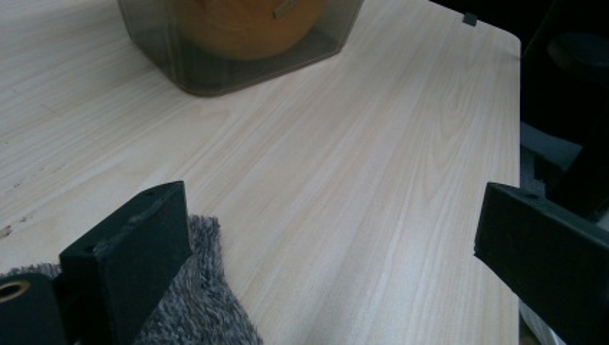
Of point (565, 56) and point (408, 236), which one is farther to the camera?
point (565, 56)

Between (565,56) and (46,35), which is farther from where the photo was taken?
(565,56)

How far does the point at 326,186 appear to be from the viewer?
0.218 m

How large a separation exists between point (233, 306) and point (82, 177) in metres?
0.124

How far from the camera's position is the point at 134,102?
0.772 feet

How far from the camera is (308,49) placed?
0.298 m

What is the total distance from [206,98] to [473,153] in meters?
0.234

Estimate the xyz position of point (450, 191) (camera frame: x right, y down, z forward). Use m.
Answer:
(0.111, 0.015, 0.238)

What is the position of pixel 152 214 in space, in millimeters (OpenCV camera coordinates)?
(-34, 9, 69)

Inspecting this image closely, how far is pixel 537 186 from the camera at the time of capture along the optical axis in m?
1.325

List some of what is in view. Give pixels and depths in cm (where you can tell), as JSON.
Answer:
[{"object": "clear container", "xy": [237, 58]}, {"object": "grey fuzzy cloth", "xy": [200, 302], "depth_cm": 14.2}]

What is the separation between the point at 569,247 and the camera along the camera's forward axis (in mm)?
61

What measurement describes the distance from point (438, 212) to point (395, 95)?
137 mm

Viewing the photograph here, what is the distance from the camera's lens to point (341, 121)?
0.878 feet

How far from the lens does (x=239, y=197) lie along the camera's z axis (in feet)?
0.651

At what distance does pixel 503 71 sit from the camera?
395 mm

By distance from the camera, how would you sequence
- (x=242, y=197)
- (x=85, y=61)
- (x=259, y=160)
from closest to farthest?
1. (x=242, y=197)
2. (x=259, y=160)
3. (x=85, y=61)

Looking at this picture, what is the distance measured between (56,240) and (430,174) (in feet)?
0.805
